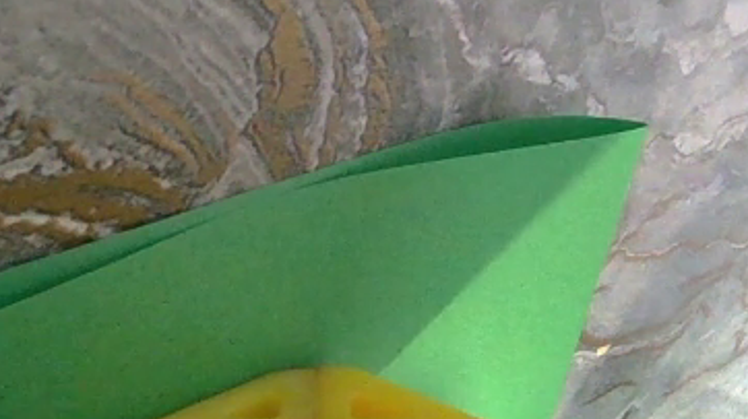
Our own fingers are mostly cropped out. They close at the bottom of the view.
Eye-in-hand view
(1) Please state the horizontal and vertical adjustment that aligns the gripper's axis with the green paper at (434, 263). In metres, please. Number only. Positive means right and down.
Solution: [0.015, -0.015]
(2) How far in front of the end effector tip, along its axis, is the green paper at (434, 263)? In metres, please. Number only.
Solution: 0.008
